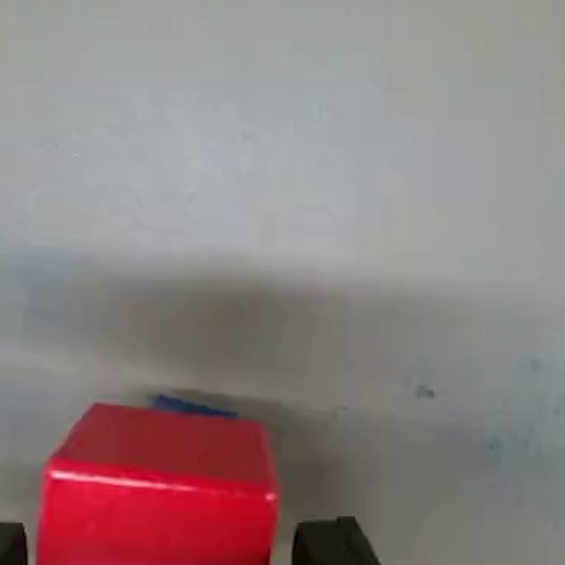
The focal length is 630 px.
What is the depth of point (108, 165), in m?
0.220
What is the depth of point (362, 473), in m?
0.232
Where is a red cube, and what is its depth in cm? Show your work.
Pixel: (160, 499)
Edge pixels: (39, 532), (267, 560)
Apparent span = sqrt((267 - 39)**2 + (560 - 532)**2) = 230 px
Real span ~ 4.5 cm
Depth = focal length * real span / apparent span = 630 * 4.5 / 230 = 12.3 cm
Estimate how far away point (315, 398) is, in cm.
22.9
